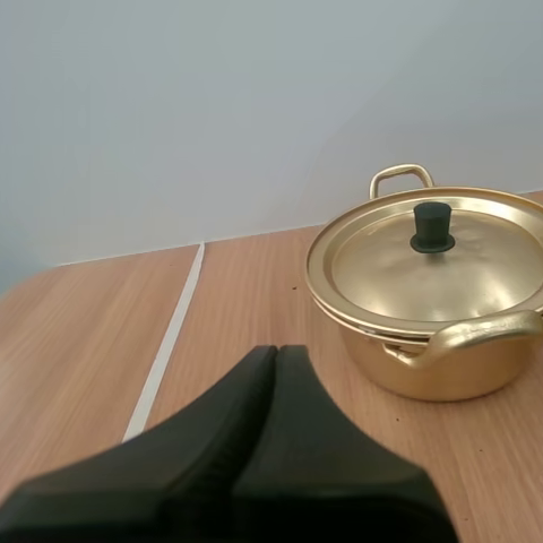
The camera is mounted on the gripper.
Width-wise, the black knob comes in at 2 centimeters.
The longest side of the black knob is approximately 3 centimeters.
